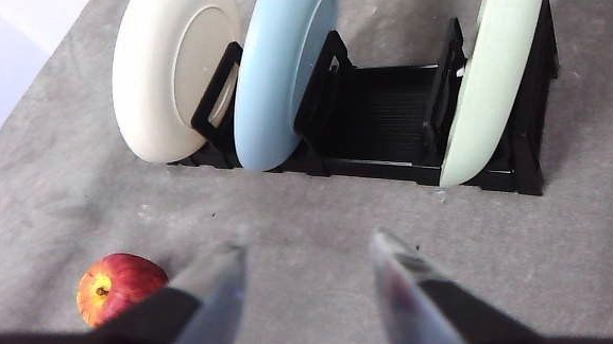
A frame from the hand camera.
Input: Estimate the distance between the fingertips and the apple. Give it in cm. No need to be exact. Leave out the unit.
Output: 33
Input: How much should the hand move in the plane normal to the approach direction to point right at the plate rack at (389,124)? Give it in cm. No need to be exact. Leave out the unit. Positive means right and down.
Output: 7, 6
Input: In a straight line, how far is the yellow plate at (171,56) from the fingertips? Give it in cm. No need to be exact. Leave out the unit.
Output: 32
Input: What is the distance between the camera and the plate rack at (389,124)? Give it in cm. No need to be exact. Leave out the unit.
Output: 44
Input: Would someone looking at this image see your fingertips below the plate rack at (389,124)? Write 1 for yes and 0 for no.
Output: 1
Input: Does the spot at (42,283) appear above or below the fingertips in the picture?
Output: below
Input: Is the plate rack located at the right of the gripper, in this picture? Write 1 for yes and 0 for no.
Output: 1
